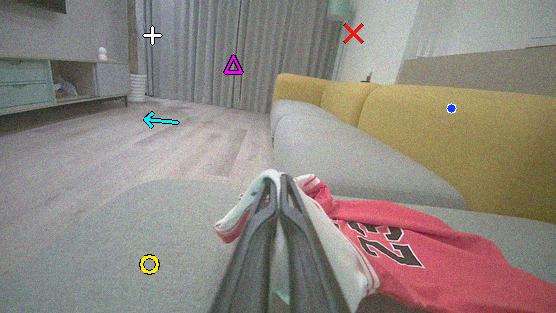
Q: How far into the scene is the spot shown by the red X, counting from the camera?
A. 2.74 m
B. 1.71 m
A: A
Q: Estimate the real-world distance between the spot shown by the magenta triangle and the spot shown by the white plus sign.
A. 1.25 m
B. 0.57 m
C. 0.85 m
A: A
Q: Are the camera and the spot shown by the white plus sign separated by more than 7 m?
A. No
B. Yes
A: A
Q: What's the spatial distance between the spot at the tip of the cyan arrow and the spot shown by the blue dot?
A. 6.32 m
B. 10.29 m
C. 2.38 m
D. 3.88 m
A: C
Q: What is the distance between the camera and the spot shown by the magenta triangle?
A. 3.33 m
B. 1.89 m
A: A
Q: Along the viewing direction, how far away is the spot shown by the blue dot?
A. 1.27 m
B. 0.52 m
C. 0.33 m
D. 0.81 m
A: D
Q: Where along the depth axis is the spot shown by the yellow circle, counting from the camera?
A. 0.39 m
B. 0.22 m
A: B
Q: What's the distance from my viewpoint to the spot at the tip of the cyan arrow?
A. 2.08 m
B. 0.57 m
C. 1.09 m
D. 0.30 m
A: A
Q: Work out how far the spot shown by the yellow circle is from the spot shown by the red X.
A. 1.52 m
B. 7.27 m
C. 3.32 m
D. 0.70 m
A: C
